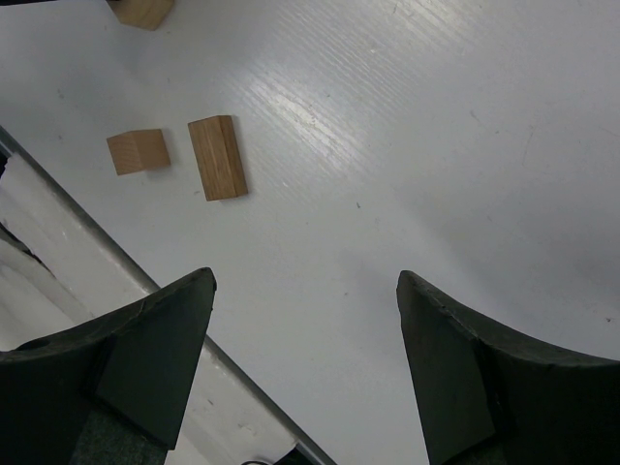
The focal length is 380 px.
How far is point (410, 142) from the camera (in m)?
0.236
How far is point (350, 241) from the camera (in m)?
0.270
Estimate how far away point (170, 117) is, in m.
0.300
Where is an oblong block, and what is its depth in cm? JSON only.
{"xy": [217, 156], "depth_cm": 27.6}
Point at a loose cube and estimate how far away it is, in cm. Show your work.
Position in the image: (137, 152)
Edge pixels: (113, 158), (165, 145)
Span in the image = sqrt((165 - 113)**2 + (158 - 145)**2) = 54 px
Physical span ~ 4.0 cm
Depth = focal length * physical span / span in the image = 380 * 4.0 / 54 = 28.1 cm
